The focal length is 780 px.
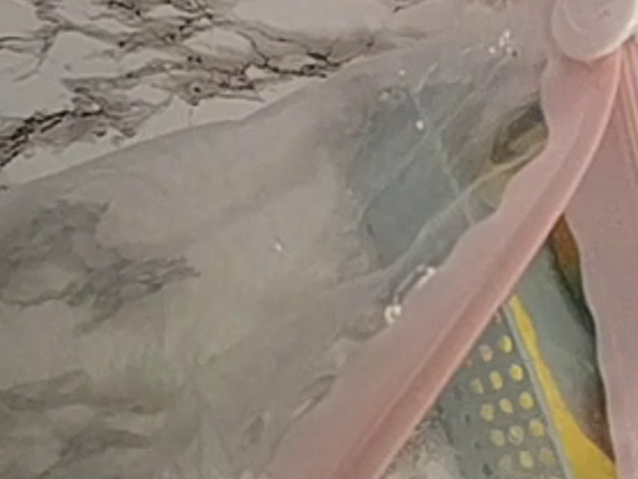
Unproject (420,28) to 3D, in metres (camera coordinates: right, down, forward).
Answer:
(0.076, -0.154, 0.555)

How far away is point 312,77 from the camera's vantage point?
0.479 m

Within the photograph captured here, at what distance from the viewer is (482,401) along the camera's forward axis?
1.274 ft

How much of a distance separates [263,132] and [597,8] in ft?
1.103

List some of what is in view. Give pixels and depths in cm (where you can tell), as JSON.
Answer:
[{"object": "zipper", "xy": [494, 300]}, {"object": "slider", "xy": [597, 12], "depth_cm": 10.1}]

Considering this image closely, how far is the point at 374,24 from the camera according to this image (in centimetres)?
53.0

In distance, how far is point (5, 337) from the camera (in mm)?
313

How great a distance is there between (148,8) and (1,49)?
9.6 centimetres

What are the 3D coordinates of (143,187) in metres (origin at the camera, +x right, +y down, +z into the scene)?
(-0.087, -0.026, 0.379)

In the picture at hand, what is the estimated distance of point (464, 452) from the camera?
408mm

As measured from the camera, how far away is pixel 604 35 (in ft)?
0.325

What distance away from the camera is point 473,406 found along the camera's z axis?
394 millimetres

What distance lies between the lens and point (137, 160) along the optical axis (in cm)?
39.0
